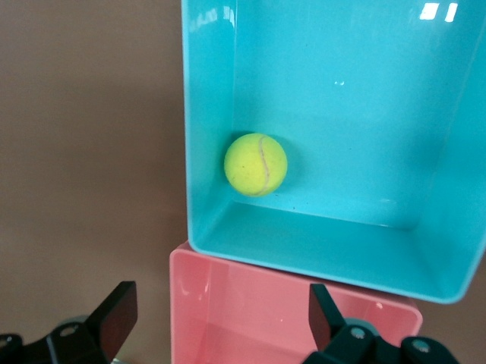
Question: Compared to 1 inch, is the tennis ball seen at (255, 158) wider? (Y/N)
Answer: Y

